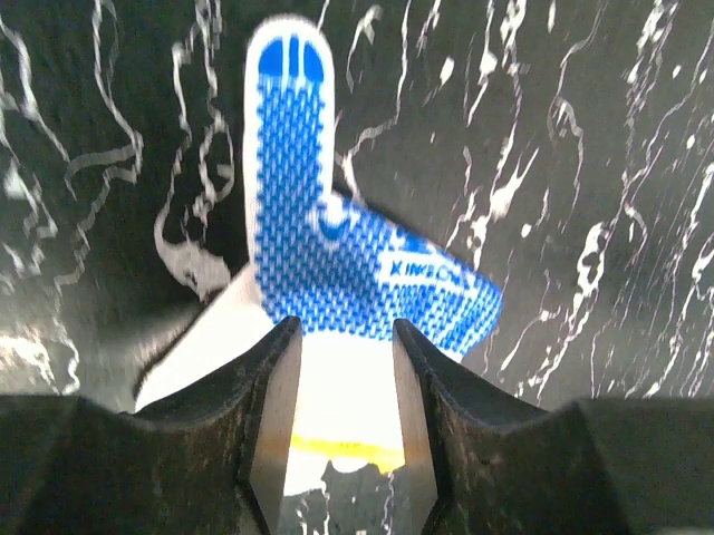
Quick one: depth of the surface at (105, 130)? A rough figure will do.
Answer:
From where the picture was taken, the surface at (105, 130) is about 13 cm away.
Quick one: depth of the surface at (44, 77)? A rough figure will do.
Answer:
From where the picture was taken, the surface at (44, 77) is about 12 cm away.
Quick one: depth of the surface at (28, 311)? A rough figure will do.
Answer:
From where the picture was taken, the surface at (28, 311) is about 13 cm away.
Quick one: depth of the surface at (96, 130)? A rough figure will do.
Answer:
From where the picture was taken, the surface at (96, 130) is about 13 cm away.
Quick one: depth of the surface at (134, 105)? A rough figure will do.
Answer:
From where the picture was taken, the surface at (134, 105) is about 13 cm away.
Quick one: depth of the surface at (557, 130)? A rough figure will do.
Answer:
From where the picture was taken, the surface at (557, 130) is about 21 cm away.
